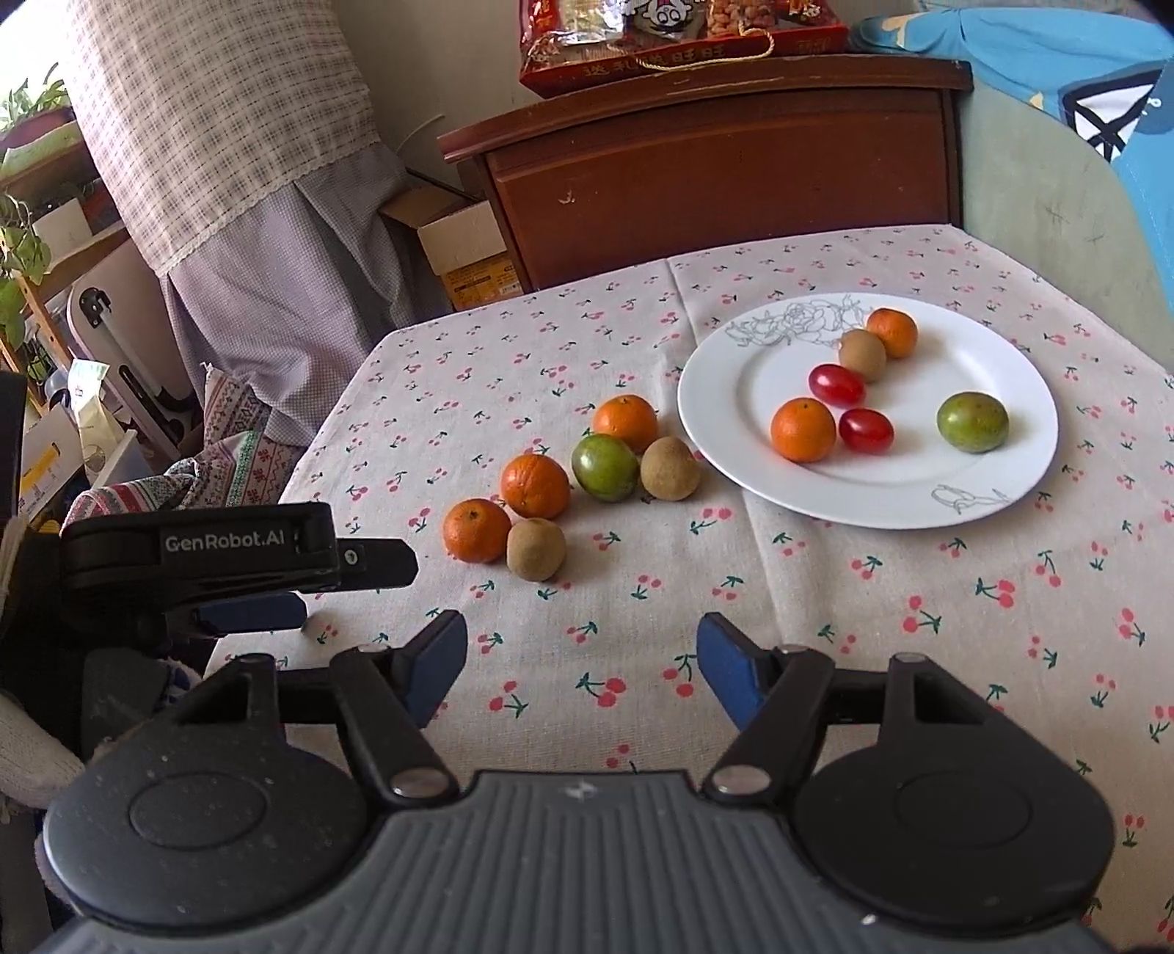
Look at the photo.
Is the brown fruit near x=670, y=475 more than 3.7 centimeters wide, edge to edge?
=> no
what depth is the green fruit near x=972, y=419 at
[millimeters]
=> 191 millimeters
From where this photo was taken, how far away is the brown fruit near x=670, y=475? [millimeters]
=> 234 millimeters
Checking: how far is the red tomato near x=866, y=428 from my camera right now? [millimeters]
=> 216 millimeters
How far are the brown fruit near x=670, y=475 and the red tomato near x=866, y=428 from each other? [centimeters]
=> 9.1 centimeters
